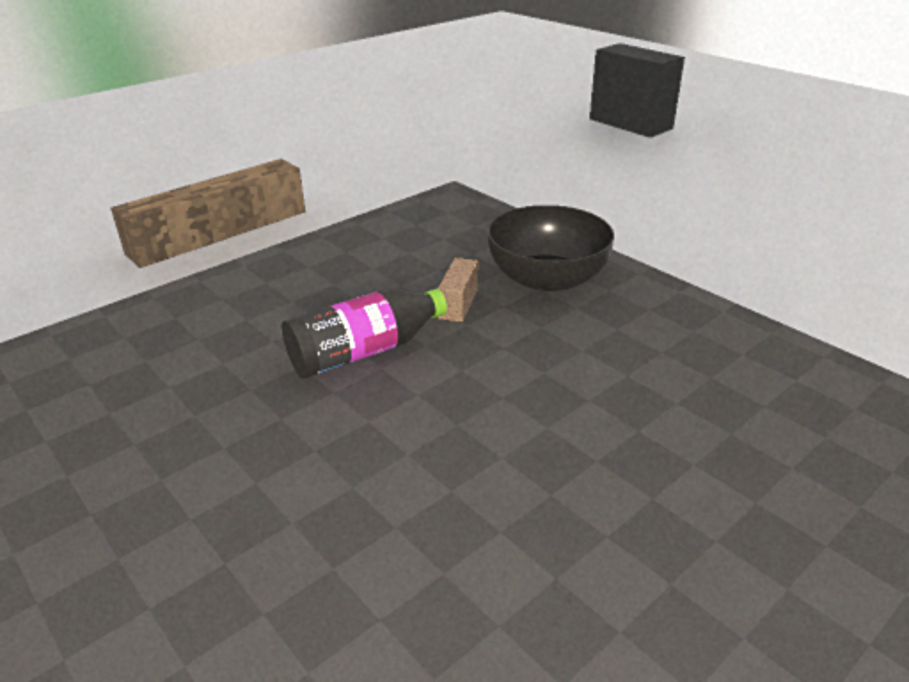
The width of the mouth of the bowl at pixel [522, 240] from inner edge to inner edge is 14.7 centimeters.
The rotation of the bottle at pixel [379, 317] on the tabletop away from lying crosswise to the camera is 31 degrees.
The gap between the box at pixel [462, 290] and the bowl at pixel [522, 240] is 1.9 centimeters.
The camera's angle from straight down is 55 degrees.
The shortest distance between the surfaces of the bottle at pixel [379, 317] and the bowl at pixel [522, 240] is 9.4 centimeters.
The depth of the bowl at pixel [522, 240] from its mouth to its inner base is 5.6 centimeters.
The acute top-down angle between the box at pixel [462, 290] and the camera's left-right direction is 75 degrees.
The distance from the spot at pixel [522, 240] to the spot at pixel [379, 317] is 28.1 centimeters.
